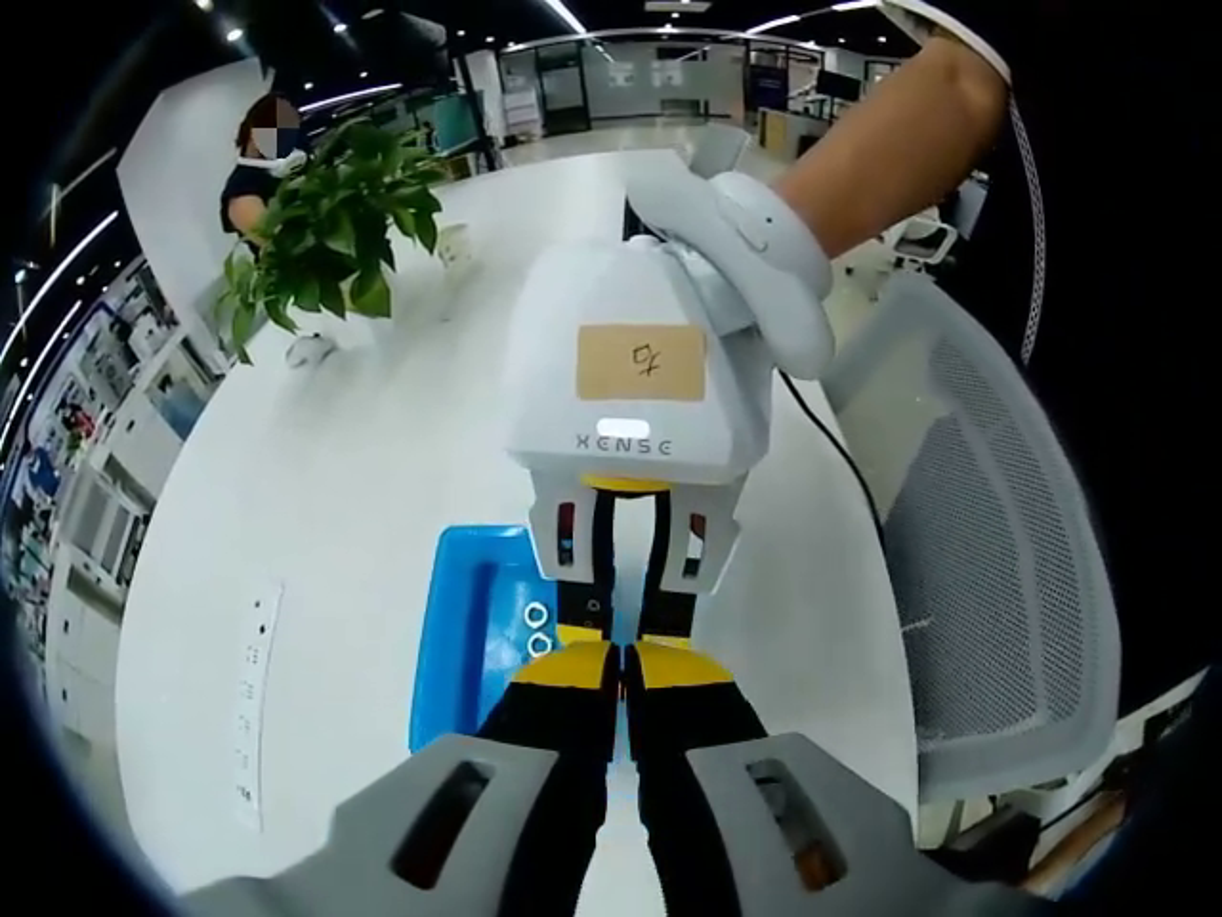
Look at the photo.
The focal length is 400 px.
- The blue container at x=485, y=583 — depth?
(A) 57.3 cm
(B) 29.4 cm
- (B)
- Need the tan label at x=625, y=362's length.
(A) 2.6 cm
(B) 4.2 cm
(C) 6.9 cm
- (A)
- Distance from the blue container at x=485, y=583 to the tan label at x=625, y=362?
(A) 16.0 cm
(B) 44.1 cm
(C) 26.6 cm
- (C)
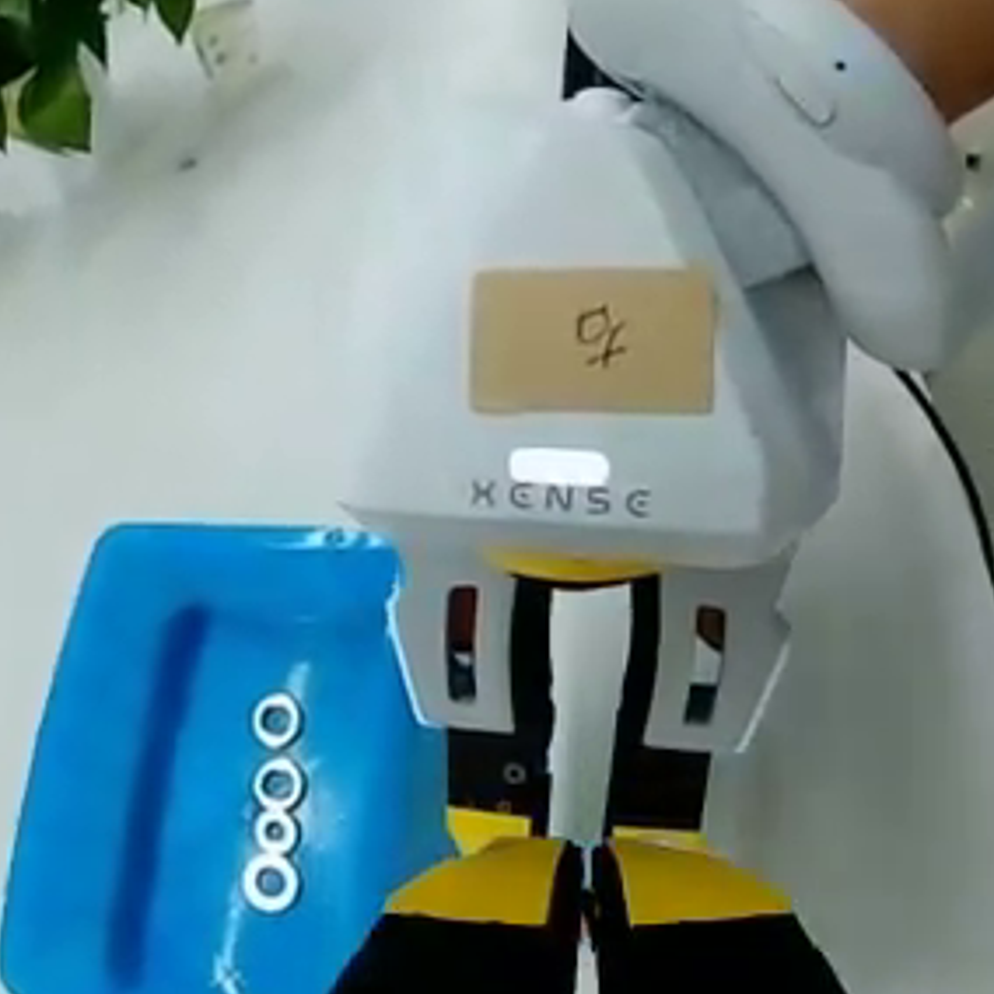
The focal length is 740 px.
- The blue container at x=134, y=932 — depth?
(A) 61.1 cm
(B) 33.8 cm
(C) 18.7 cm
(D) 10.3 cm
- (C)
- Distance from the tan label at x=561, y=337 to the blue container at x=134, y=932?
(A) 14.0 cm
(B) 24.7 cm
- (B)
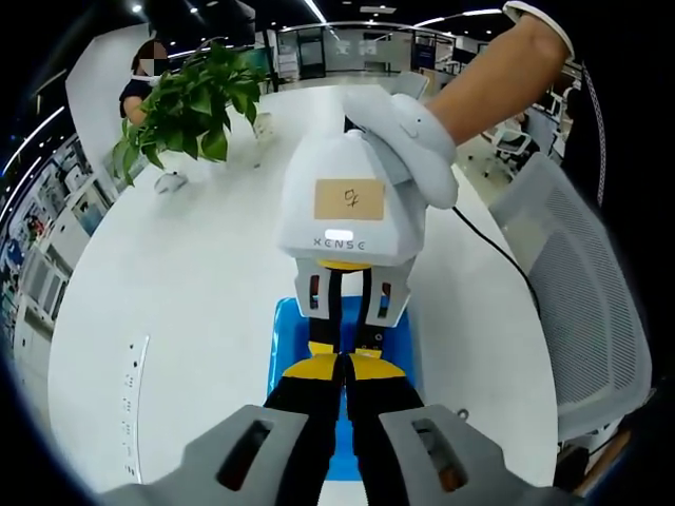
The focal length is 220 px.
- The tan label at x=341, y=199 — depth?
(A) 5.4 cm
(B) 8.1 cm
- (B)
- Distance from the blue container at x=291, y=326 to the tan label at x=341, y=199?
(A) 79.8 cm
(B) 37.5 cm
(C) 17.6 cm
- (C)
